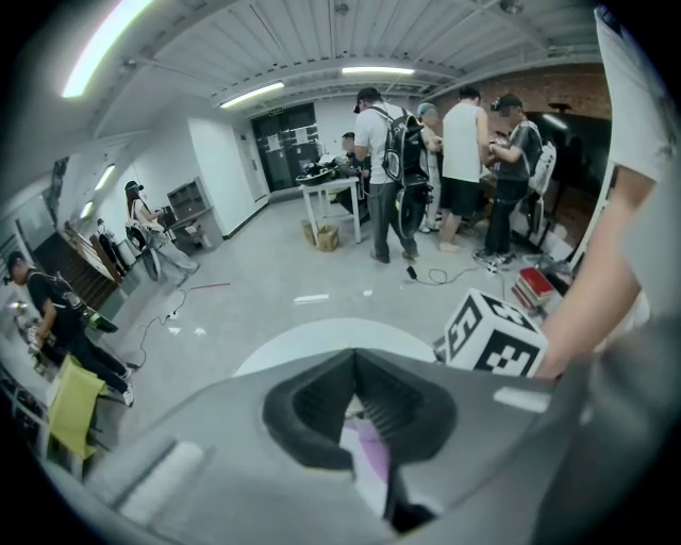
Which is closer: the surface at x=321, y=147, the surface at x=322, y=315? the surface at x=322, y=315
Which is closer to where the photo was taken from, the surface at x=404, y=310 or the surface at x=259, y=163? the surface at x=404, y=310
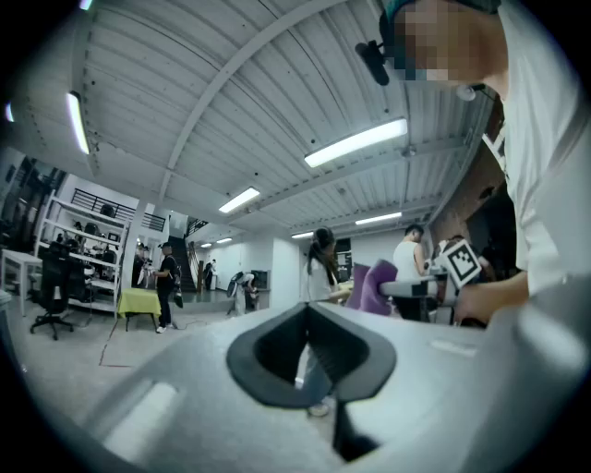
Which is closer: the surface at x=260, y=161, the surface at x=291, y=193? the surface at x=260, y=161
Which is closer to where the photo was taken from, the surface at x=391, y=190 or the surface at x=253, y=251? the surface at x=391, y=190
